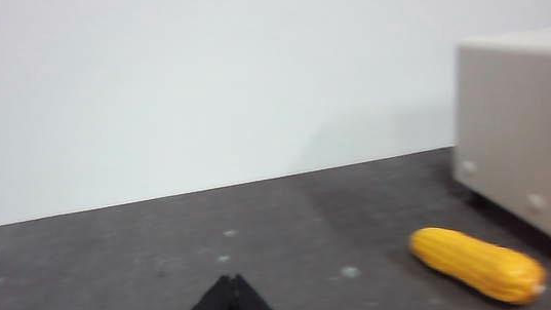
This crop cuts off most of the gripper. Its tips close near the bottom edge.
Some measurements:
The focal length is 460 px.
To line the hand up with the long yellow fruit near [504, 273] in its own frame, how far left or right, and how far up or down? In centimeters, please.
right: 22.7 cm, down: 12.5 cm
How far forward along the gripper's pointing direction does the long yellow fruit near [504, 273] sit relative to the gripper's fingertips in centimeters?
~23.8 cm
